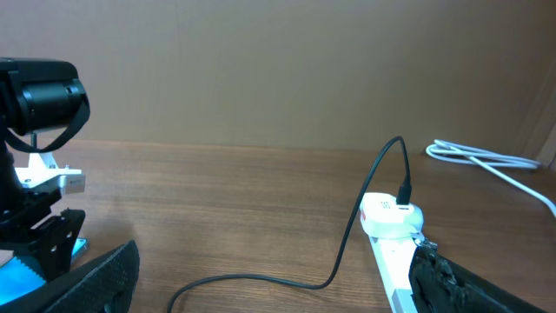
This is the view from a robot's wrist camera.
deeper object, the surface at column 239, row 98 vs the surface at column 308, row 182 ... The surface at column 239, row 98
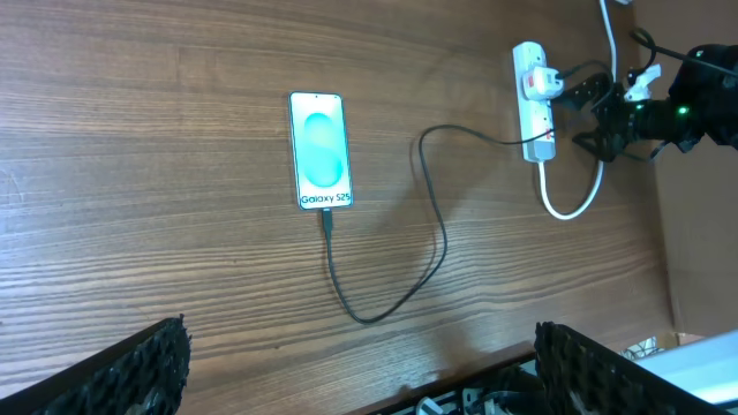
deeper object, the surface at column 326, row 164 vs the surface at column 445, row 74 ... The surface at column 445, row 74
